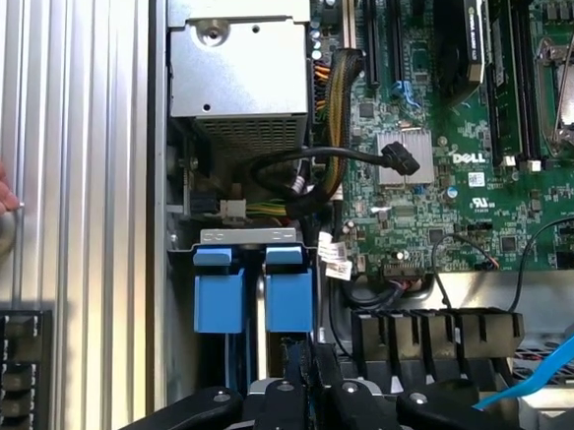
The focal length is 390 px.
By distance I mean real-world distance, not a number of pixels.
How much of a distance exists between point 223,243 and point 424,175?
192 mm

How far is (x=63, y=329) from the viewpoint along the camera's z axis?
324mm

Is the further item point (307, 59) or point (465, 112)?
point (465, 112)

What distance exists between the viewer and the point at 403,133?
1.018 ft

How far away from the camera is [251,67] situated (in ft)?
0.568

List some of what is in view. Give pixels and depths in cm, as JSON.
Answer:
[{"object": "green motherboard", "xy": [435, 157], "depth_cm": 31.6}]

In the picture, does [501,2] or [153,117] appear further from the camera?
[501,2]

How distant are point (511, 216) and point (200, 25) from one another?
0.274 metres

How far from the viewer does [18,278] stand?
1.076 ft

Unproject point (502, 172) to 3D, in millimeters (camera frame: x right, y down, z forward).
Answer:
(175, -34, 316)

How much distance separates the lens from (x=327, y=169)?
243 mm

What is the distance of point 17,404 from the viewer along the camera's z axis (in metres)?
0.285

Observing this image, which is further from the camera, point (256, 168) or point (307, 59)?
point (256, 168)

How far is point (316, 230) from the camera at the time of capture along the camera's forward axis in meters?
0.267

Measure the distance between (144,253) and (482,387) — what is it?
26.7 centimetres

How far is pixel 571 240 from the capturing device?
0.311 meters

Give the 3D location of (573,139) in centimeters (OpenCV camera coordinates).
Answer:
(23.0, -6.1, 31.4)

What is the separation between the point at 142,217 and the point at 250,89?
0.670 ft
